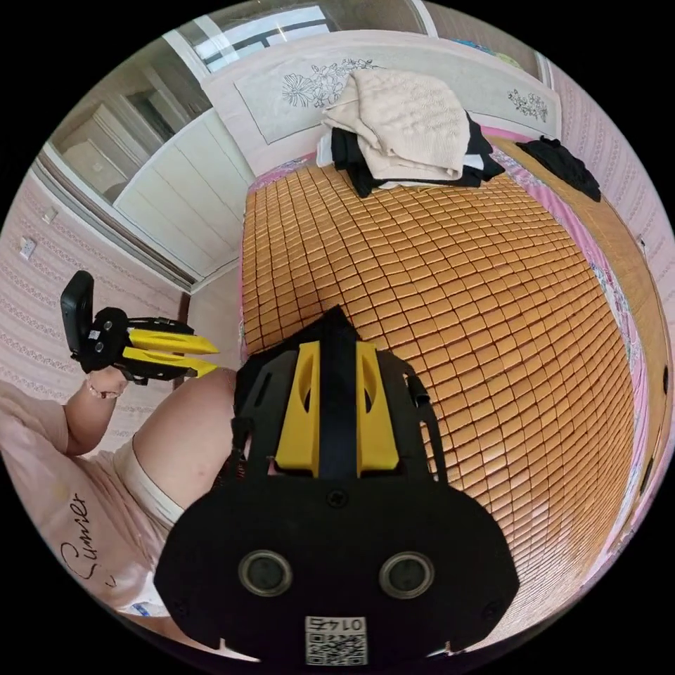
Not the pixel distance, the real one: how far is the spot at pixel column 505, row 273 from the spot at pixel column 455, row 419? Reply in plain English.
The distance separating the spot at pixel column 505, row 273 and the spot at pixel column 455, row 419 is roughly 22.5 cm.
Does the spot at pixel column 404, row 225 fall at a range of less than 44 cm from the camera? True or false?
True.
As seen in the photo, which lies farther from the camera: the spot at pixel column 313, row 201 or the spot at pixel column 505, row 273? Reply in plain English.
As for the spot at pixel column 313, row 201 and the spot at pixel column 505, row 273, the farther away is the spot at pixel column 313, row 201.
What's the distance from my viewpoint to the spot at pixel column 455, row 419? Reply in plain English.
The camera is separated from the spot at pixel column 455, row 419 by 19.2 cm.
How far from the camera would you say the spot at pixel column 351, row 316 is? Reply in plain English.
Seen from the camera, the spot at pixel column 351, row 316 lies at a depth of 25.9 cm.
